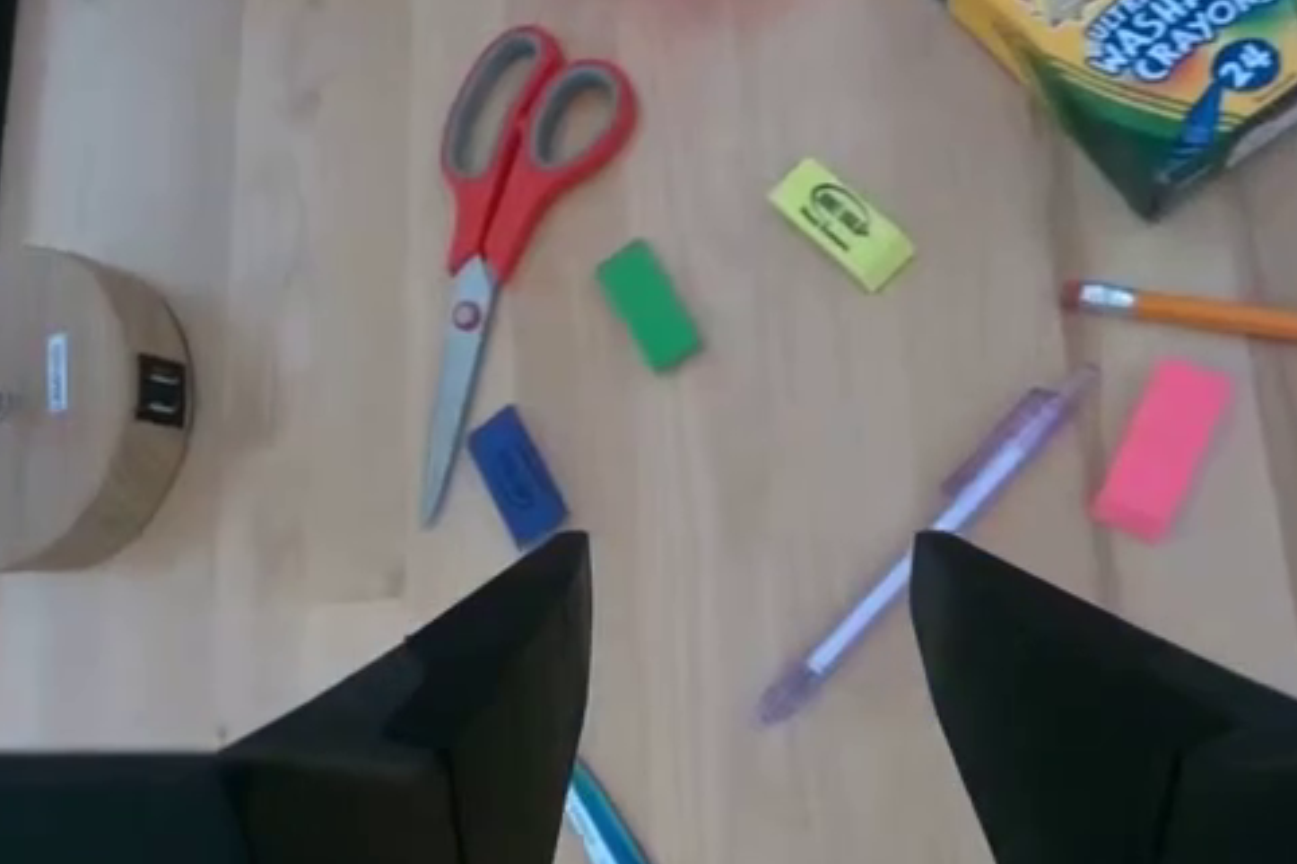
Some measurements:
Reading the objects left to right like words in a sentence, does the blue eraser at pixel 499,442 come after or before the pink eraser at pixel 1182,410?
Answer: Before
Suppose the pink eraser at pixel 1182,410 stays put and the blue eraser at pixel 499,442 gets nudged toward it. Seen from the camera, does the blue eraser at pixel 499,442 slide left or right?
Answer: Right
